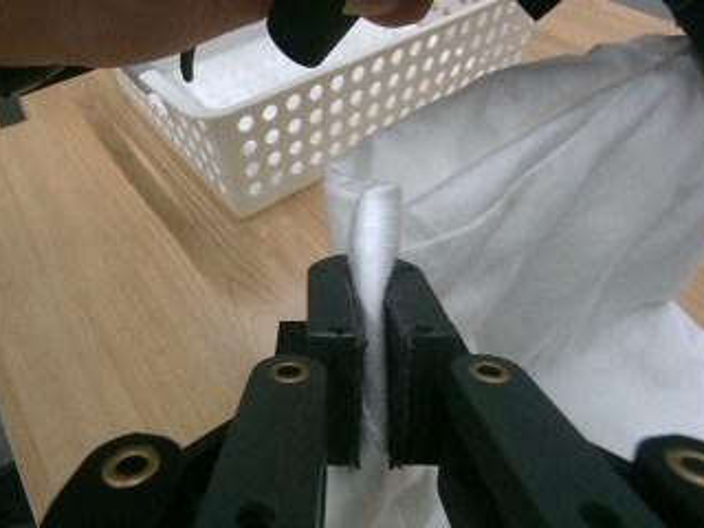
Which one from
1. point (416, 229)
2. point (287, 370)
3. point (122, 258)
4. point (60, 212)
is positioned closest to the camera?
point (287, 370)

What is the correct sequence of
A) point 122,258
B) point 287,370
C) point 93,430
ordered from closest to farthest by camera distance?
point 287,370, point 93,430, point 122,258

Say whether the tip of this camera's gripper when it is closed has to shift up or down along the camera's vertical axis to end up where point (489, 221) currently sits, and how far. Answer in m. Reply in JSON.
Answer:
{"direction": "up", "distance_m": 0.018}

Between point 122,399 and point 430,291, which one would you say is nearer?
point 430,291

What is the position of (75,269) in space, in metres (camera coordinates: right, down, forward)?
(-0.162, 0.003, 0.269)

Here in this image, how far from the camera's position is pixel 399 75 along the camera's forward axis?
294 mm

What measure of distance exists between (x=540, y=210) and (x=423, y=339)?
0.095 metres

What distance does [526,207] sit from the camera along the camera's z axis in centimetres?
15.1

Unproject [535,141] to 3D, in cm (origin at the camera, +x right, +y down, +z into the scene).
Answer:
(5.3, -3.5, 14.2)

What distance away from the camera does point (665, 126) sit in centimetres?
15.4

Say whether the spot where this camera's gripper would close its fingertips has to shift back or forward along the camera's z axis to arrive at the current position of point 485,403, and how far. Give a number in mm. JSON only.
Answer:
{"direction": "back", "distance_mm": 49}

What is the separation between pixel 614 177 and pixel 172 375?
0.670 feet

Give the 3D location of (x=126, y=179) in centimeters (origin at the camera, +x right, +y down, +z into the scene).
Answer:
(-15.5, -5.8, 31.8)

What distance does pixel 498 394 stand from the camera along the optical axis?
0.066 meters

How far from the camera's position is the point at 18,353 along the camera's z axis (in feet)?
0.771

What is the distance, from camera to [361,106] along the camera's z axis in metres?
0.292

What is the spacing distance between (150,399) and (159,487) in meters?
0.190

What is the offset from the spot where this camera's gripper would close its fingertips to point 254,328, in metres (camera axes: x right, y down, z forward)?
(-0.052, 0.027, 0.134)

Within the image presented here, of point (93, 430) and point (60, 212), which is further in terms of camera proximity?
point (60, 212)

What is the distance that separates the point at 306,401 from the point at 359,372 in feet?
0.061

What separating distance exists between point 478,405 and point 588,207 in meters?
0.122

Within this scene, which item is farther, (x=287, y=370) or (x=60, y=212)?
(x=60, y=212)

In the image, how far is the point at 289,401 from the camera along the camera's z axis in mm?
63

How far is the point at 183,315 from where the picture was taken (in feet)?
0.823

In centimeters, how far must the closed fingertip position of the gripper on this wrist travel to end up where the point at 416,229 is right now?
2.7

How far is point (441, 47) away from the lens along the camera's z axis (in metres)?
0.303

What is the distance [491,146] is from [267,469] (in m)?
0.118
